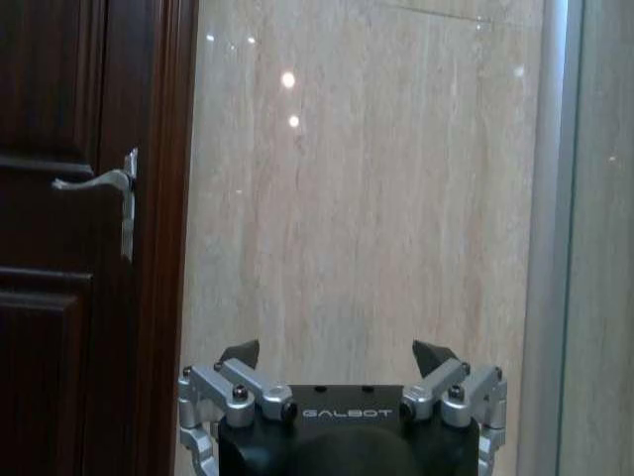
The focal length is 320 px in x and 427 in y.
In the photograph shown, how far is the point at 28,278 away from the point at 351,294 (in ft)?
1.762

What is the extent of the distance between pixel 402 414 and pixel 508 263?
0.425 metres

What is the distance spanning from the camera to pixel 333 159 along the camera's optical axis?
46.0cm

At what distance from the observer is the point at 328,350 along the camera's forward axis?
0.458m

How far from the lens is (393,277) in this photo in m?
0.464

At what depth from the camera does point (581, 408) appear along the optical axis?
17.98 inches

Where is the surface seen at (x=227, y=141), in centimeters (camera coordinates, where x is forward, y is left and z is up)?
(45.2, 13.3, 10.5)

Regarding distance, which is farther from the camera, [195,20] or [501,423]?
[195,20]

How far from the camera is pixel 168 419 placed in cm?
42.7

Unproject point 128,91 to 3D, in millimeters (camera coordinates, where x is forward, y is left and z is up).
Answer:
(538, 326, 188)

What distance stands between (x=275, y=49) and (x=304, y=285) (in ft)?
0.833

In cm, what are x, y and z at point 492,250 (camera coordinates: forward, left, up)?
(47.2, -25.1, -1.0)

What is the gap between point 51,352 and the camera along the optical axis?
0.534 meters

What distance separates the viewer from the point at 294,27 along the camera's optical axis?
45.8 centimetres

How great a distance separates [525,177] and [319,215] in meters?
0.308

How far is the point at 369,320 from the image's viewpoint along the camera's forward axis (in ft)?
1.515

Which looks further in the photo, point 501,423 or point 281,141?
point 281,141

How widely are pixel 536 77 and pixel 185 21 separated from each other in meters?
0.507

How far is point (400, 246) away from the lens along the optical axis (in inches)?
18.30

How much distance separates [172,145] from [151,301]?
159mm
